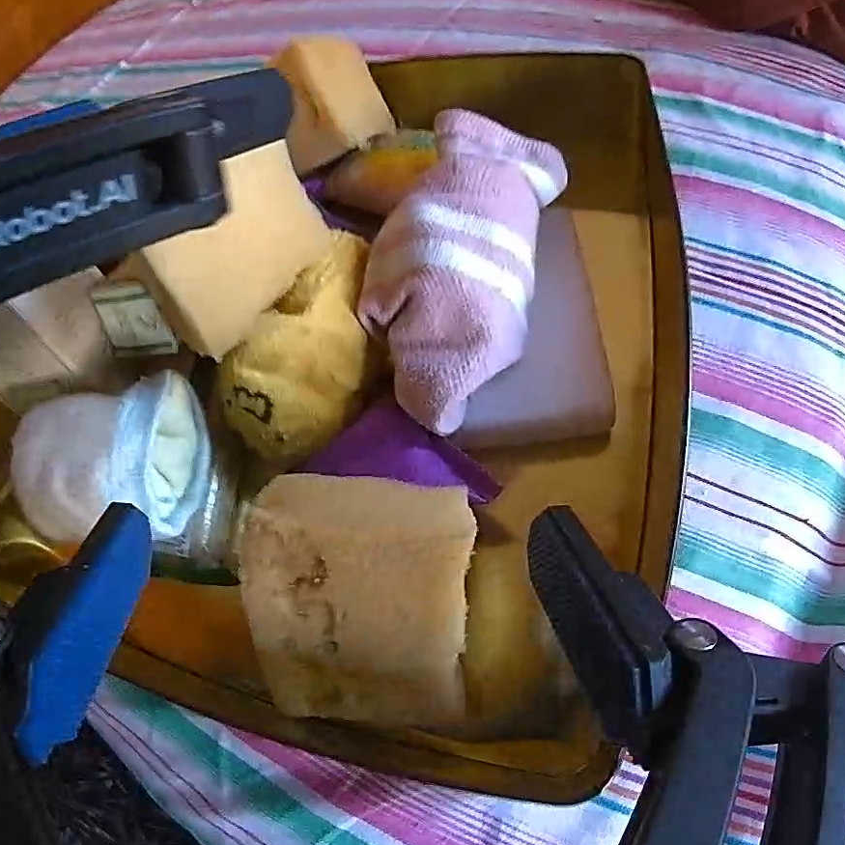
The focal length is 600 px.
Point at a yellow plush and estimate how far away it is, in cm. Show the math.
Location: (292, 370)
Opposite edges: (267, 310), (365, 398)
Apparent size = √((365 − 267)² + (398 − 310)²) = 132 px
Real size ≈ 4.2 cm
Distance = focal length × real size ÷ apparent size = 600 × 4.2 ÷ 132 = 19.1 cm
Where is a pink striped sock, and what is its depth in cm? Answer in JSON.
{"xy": [463, 272], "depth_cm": 16.4}
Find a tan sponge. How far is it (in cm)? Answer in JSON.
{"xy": [371, 592], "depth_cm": 12.1}
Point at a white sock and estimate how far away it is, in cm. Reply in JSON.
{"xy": [108, 456], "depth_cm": 16.8}
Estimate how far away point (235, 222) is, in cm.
16.9
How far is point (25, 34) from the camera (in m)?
0.700
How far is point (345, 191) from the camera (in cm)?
26.3
